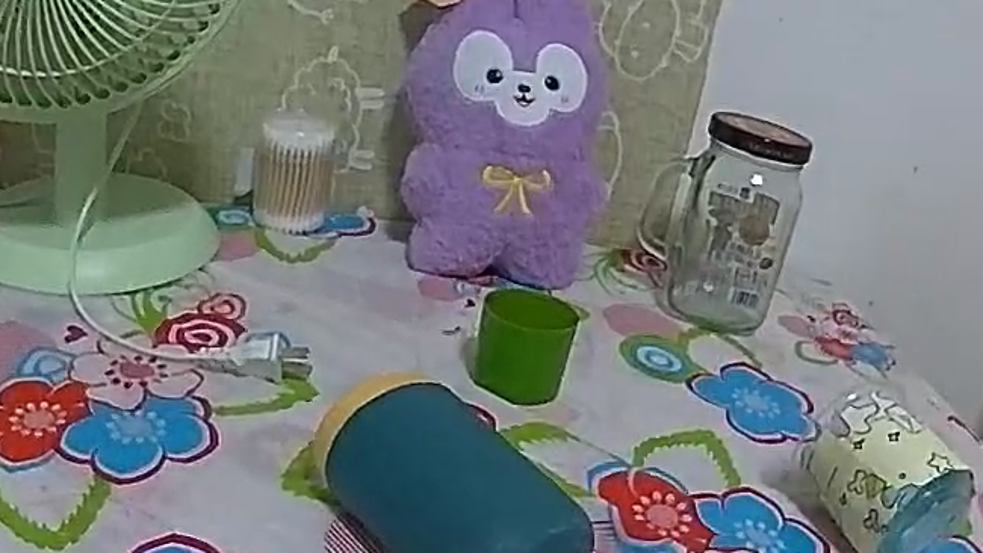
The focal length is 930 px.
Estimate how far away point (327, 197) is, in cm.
65.6
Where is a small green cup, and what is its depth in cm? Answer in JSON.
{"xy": [527, 343], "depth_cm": 47.3}
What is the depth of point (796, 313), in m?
0.68
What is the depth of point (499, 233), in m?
0.60
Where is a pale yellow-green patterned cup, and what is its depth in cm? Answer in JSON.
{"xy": [885, 476], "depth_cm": 38.9}
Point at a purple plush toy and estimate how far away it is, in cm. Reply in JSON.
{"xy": [507, 129], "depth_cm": 58.1}
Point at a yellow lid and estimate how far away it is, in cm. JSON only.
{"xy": [341, 416], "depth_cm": 36.9}
